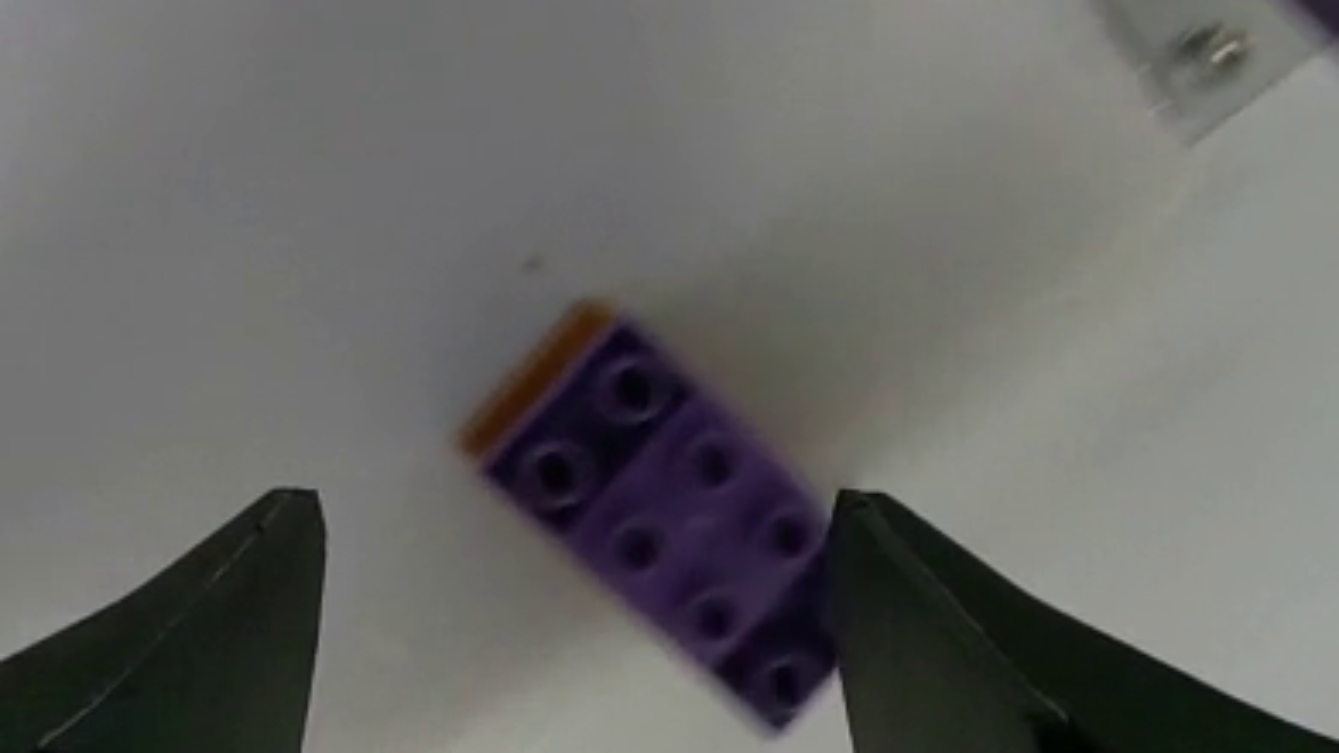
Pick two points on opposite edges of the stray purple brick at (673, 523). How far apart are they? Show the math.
Real size ≈ 3.2 cm
Endpoints: (611, 591), (756, 436)
Apparent size = √((756 - 611)² + (591 - 436)²) = 212 px
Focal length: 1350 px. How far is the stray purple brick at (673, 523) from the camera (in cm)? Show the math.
Distance = focal length × real size / apparent size = 1350 × 3.2 / 212 = 20.4 cm
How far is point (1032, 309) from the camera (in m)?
0.241
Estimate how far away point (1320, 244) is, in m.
0.254
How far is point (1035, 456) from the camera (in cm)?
24.5
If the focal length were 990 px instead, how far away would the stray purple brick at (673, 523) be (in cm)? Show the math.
Distance = focal length × real size / apparent size = 990 × 3.2 / 212 = 14.9 cm
